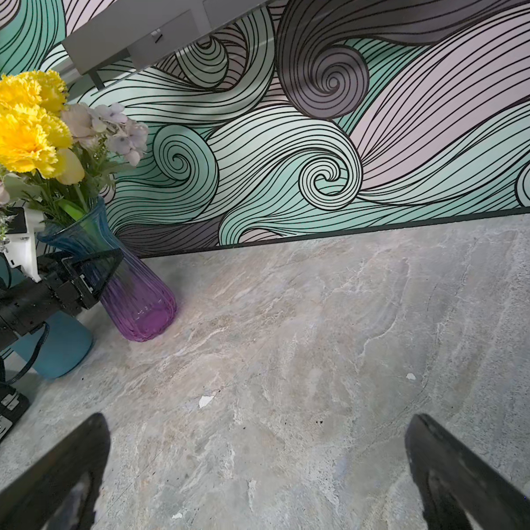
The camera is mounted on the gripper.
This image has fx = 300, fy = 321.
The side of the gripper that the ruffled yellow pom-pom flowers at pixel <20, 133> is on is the left.
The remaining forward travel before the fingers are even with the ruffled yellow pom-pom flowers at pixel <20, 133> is 9.7 in.
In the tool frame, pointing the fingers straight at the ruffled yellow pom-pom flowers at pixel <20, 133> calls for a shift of 9.1 in to the left and 2.5 in up.
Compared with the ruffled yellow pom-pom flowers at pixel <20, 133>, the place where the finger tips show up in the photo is lower.
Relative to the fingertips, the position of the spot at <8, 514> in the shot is lower.
